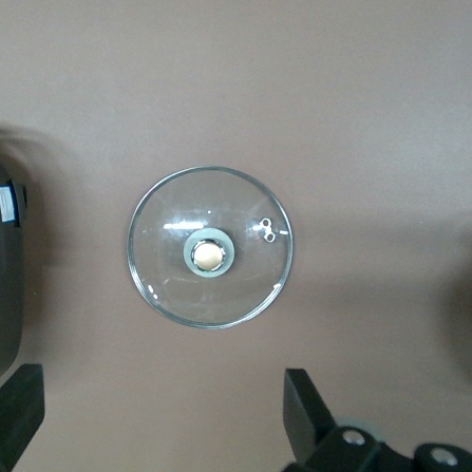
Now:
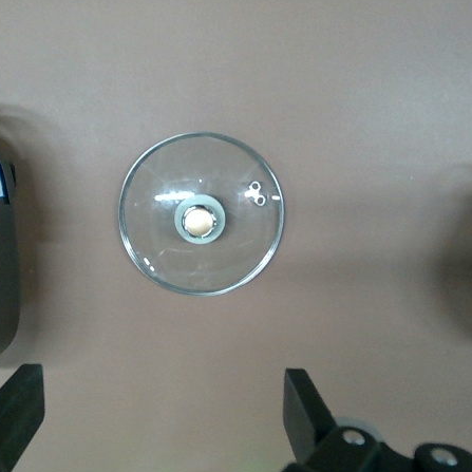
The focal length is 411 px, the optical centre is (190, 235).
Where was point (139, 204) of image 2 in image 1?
[148, 232]
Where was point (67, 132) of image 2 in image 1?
[81, 158]
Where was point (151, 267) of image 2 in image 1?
[154, 295]
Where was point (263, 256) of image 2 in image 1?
[270, 291]
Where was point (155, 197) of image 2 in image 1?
[165, 226]
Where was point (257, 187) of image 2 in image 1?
[267, 224]
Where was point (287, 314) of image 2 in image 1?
[291, 351]
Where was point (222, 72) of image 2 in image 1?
[238, 108]
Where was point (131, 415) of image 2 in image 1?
[126, 446]
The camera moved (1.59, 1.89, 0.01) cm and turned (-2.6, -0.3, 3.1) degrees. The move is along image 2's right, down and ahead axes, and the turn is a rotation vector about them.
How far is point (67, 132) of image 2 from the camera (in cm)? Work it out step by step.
In image 1: (81, 158)
Lens distortion: small
With the camera's turn undone = (81, 158) rotated by (2.6, 0.3, -3.1) degrees = (78, 145)
Shift in y = 145 - 132 = 13 px
Pixels from centre = 145 - 235 = -90 px
Depth = (focal length × move down - pixels from centre × move ahead) / shift = (411 × 1.89 - (-90) × 0.01) / 13 = (776.79 - (-0.9)) / 13 = 777.69 / 13 = 59.8 cm
